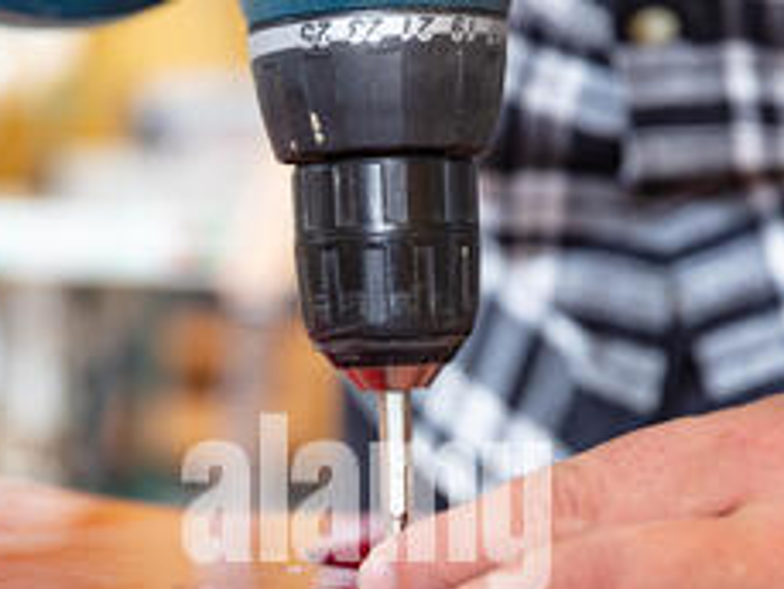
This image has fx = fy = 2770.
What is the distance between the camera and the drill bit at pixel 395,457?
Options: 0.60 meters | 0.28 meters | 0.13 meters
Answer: 0.60 meters
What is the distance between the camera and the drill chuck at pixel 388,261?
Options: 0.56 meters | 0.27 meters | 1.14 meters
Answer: 0.56 meters
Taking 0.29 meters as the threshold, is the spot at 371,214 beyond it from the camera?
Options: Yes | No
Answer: Yes
